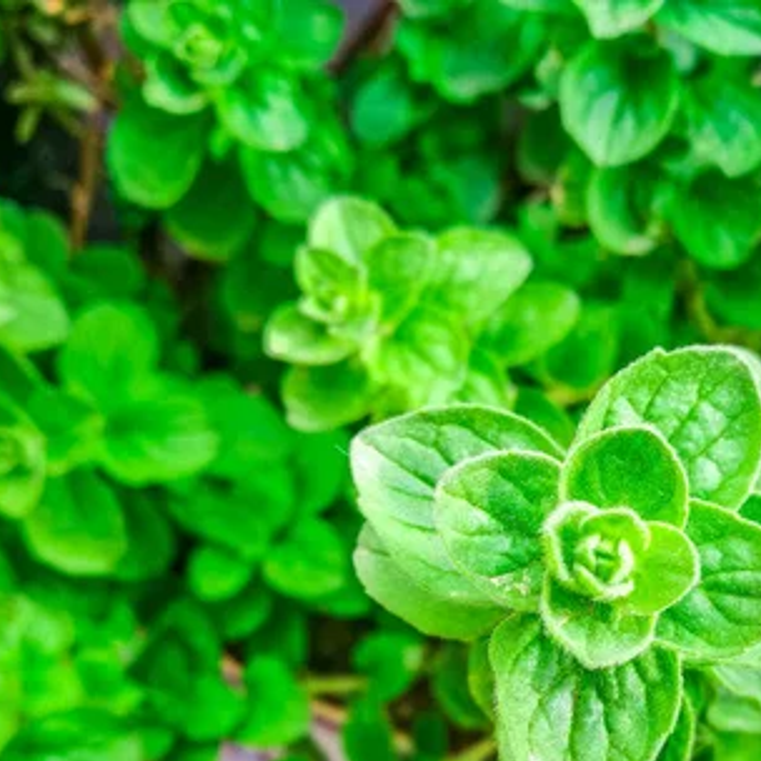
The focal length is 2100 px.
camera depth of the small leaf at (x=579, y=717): 14.5 cm
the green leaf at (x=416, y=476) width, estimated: 1.4 cm
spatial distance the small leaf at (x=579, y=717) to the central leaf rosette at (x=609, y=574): 1.1 cm
